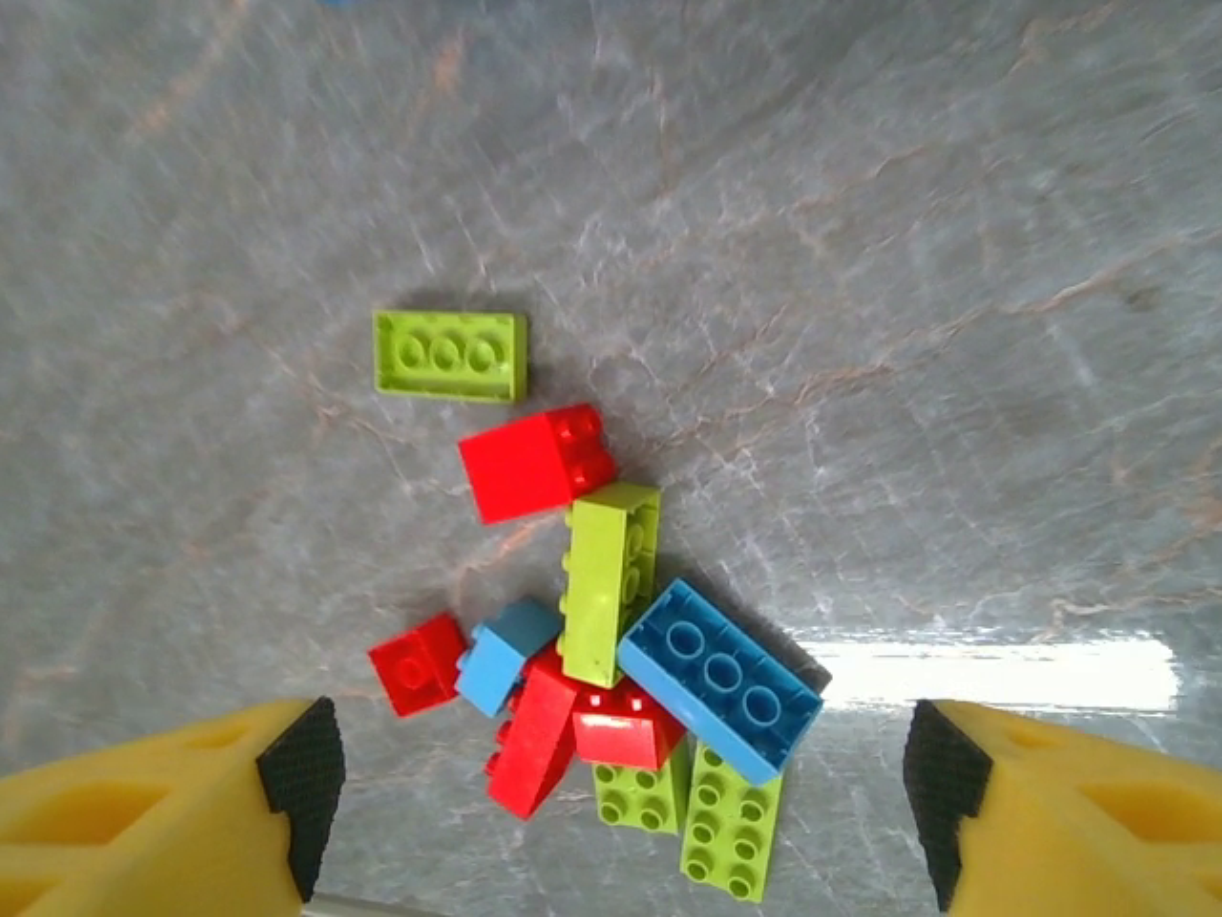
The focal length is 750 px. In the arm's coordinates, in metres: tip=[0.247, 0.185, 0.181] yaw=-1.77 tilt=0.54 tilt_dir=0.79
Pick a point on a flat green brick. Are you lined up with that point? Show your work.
Flat green brick: pixel (449, 352)
Where the gripper would land: (850, 484)
Gap right in the image ≈ -0.147 m
Gap up in the image ≈ 0.041 m
Image right, in the arm's axes = (cos(yaw), sin(yaw)) = (cos(-1.77), sin(-1.77)) = (-0.198, -0.980)
Image up, in the arm's axes = (-sin(yaw), cos(yaw)) = (0.980, -0.198)
Move = gap right · image right + gap up · image up = -0.147 · (-0.198, -0.980) + 0.041 · (0.980, -0.198) = (0.069, 0.136) m
New position = tip + move = (0.247, 0.185) + (0.069, 0.136) = (0.316, 0.321) m
Distance to move = √(0.069² + 0.136²) = 0.153 m
Lined up (within 0.02 m)? 0.153 ≥ 0.02, so no
